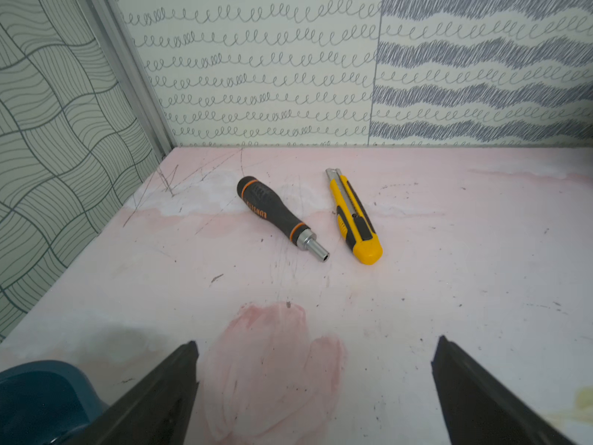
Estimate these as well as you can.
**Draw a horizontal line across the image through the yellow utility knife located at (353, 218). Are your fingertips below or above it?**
In the image, the fingertips are below the yellow utility knife located at (353, 218).

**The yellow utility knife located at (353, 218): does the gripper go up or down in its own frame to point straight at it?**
Move the gripper down.

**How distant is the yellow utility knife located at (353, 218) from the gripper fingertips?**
The gap is 20.3 cm.

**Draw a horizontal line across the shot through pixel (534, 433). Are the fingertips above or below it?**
The fingertips appear above pixel (534, 433) in the shot.

